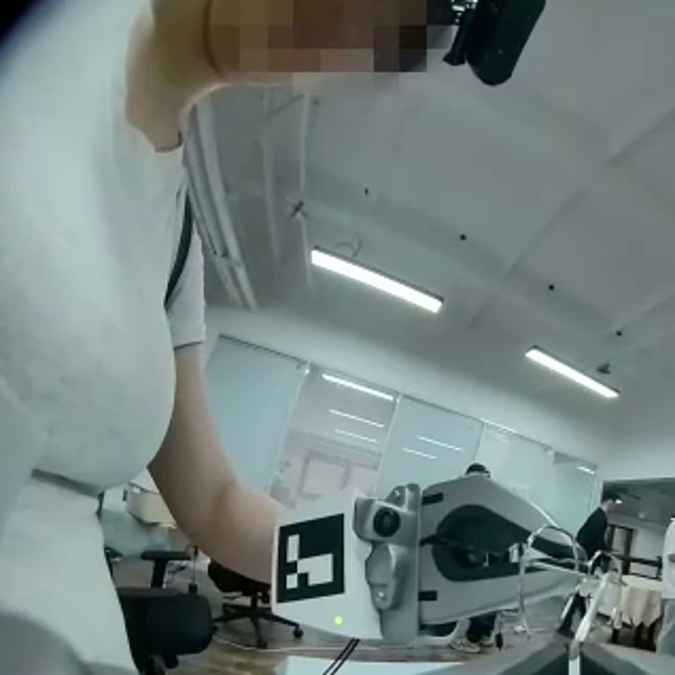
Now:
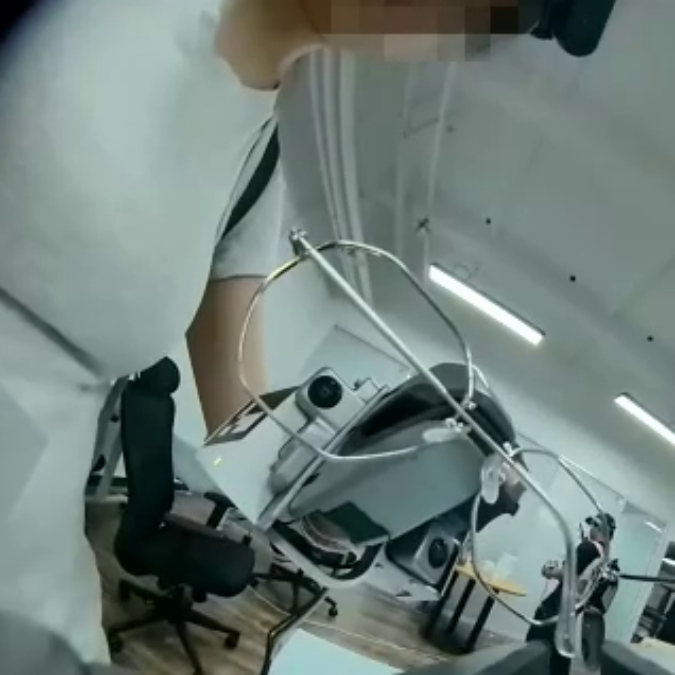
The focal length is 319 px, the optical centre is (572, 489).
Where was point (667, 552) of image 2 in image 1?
[604, 493]
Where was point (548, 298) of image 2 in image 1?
[440, 261]
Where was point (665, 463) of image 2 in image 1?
[584, 407]
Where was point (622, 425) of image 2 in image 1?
[536, 377]
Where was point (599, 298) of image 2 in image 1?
[494, 253]
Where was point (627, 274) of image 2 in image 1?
[519, 226]
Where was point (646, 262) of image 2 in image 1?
[537, 211]
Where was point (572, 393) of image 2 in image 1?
[481, 355]
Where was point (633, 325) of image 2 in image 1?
[532, 277]
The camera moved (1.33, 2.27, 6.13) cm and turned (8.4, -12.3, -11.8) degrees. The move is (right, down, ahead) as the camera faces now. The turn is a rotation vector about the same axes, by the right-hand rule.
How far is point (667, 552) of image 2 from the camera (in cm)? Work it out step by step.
In image 1: (604, 493)
Lens distortion: small
Corrected for the turn = (604, 493) rotated by (-8.4, 12.3, 11.8) degrees = (670, 556)
Parallax in y = 556 - 552 = 4 px, too small to triangulate
Depth by eye ≈ 510.4 cm
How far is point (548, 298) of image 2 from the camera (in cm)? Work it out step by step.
In image 1: (440, 261)
Lens distortion: too large to triangulate
Depth by eye ≈ 344.1 cm
